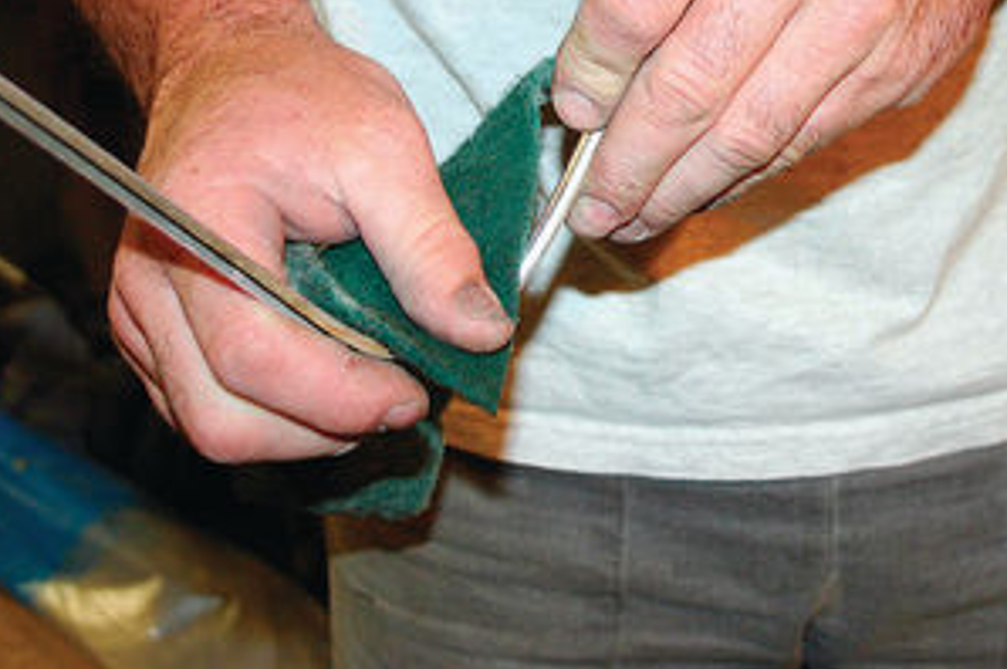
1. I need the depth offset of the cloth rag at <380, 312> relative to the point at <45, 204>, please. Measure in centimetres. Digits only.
-88.5
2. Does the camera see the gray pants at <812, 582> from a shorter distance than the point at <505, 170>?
No
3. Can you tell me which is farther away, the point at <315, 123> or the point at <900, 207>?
point at <900, 207>
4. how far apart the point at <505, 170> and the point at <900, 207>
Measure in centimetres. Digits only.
17.8
